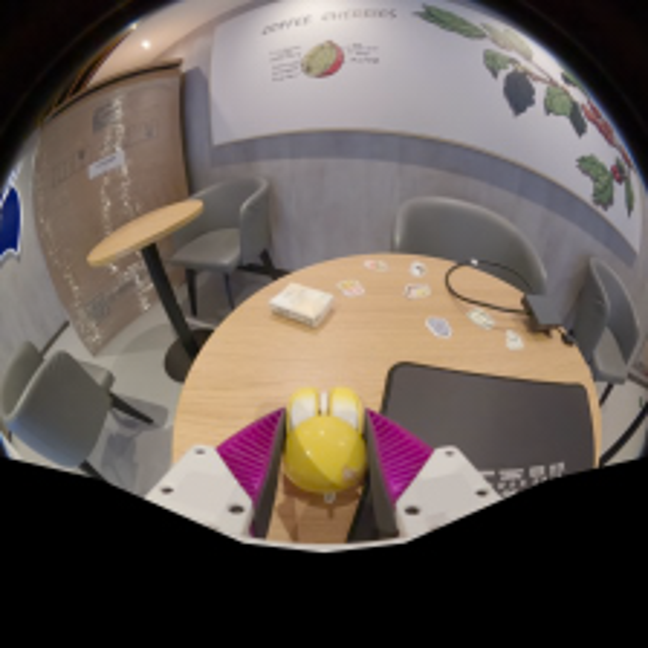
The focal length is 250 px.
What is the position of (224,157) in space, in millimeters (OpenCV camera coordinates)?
(-660, -1089, 1304)

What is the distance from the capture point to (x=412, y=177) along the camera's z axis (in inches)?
40.60

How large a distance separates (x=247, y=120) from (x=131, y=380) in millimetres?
1680

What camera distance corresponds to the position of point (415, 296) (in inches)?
13.15

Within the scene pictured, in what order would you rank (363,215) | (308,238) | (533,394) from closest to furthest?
1. (533,394)
2. (363,215)
3. (308,238)

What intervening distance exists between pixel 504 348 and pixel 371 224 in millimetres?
1181

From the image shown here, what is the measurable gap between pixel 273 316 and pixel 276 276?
54.77 inches

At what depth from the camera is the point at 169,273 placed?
1645 millimetres

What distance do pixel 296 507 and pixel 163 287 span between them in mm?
1101

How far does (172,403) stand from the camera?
3.464ft

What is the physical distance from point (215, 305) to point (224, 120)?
126.1 cm

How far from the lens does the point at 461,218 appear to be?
0.871 metres

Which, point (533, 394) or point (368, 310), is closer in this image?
point (533, 394)

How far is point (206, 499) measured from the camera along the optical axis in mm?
64

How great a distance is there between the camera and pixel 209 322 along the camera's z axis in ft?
4.846

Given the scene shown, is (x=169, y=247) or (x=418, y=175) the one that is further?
(x=169, y=247)

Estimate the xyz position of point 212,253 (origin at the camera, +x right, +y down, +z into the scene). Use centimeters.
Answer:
(-60.9, -38.2, 125.0)

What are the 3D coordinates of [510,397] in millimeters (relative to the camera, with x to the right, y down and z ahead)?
(193, 77, 200)

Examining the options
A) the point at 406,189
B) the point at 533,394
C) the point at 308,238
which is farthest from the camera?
the point at 308,238

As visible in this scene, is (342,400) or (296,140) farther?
(296,140)

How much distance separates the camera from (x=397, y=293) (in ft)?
1.117

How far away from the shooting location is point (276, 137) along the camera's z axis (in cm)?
111.7

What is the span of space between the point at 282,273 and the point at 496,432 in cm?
167.6
